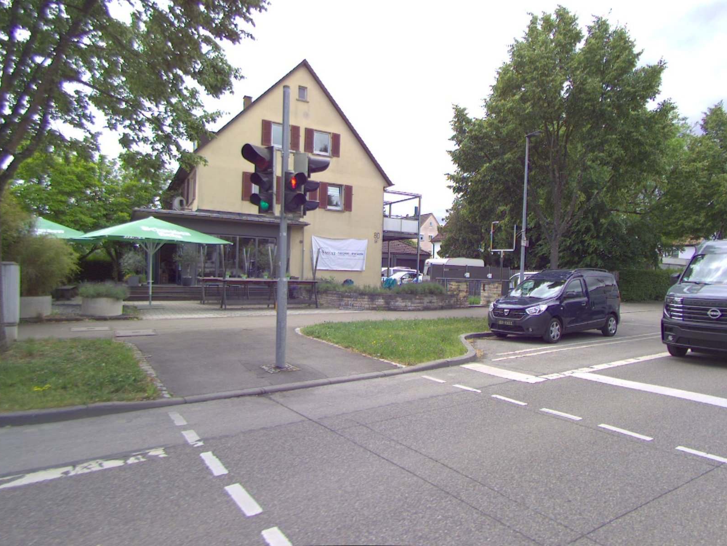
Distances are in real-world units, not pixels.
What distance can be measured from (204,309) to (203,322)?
3.27 meters

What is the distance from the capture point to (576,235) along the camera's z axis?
3054cm

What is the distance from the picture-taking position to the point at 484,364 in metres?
7.78

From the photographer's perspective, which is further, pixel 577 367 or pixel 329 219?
pixel 329 219

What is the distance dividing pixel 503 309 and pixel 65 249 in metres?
11.1

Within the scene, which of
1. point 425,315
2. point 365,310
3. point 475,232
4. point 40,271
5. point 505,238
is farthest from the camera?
point 475,232

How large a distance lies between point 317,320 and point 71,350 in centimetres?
576

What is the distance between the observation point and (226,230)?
21411 millimetres

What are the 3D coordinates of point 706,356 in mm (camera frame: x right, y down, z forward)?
(6730, 1579, 8802)

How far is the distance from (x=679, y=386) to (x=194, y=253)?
18.3 metres

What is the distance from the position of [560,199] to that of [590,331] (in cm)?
772

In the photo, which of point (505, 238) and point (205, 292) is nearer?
point (205, 292)

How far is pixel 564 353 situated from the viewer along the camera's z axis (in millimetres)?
8978

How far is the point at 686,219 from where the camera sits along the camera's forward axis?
27.1m

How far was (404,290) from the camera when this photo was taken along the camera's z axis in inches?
686

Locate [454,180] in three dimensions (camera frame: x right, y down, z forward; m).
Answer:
(3.50, -3.41, 17.31)

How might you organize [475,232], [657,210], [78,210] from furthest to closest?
[475,232], [657,210], [78,210]

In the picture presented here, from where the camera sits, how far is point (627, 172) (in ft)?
54.0

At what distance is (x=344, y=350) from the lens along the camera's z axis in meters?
8.39

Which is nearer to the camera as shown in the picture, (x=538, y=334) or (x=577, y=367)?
(x=577, y=367)

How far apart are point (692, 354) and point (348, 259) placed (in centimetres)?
1734

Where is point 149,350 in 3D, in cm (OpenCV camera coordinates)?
(-375, 130, 780)

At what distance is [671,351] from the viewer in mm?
9395
